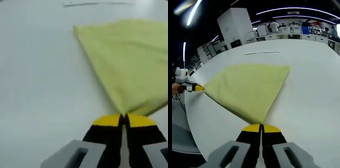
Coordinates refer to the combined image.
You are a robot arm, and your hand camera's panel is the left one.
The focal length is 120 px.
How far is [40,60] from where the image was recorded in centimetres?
19.0

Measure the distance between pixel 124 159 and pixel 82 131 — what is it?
2.17 inches

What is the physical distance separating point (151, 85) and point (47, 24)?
0.274m

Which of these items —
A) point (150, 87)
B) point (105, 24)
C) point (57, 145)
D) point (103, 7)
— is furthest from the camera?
point (103, 7)

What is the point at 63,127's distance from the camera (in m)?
0.127

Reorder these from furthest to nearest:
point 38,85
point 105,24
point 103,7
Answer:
point 103,7 > point 105,24 > point 38,85

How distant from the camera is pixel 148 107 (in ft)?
0.405

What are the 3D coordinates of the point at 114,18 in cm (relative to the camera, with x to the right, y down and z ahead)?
(7.5, -17.6, 27.0)

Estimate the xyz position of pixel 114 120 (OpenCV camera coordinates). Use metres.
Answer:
(0.025, 0.033, 0.098)

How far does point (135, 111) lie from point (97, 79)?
6.7 centimetres

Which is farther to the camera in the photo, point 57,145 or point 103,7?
point 103,7

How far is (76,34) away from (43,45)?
0.241 feet

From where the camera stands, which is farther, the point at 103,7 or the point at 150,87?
the point at 103,7

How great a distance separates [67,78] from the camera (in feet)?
0.544

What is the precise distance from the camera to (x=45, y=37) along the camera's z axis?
22.9 centimetres

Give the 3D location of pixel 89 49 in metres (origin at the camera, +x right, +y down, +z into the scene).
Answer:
(0.008, -0.058, 0.192)

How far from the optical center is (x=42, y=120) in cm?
13.3

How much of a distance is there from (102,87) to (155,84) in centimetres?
7.4

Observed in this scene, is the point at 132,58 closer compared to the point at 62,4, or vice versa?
the point at 132,58

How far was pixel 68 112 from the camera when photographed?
5.43 inches

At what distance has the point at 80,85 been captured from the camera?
15.8cm

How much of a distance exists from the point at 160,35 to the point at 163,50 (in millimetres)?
65

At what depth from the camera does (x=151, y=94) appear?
130mm
